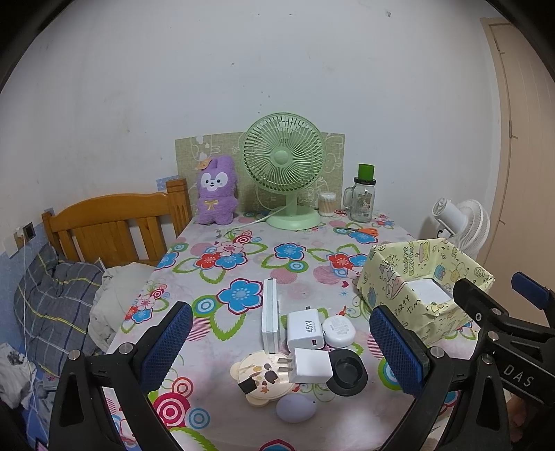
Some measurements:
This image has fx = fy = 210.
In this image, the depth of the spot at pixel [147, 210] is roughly 68.0 cm.
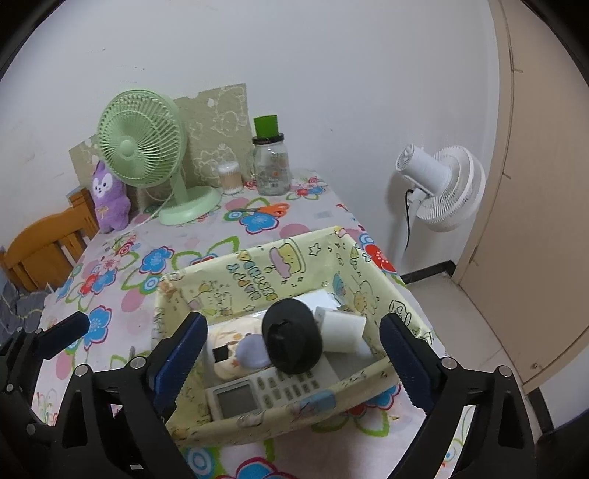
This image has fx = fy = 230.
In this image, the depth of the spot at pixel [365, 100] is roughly 53.0 cm.
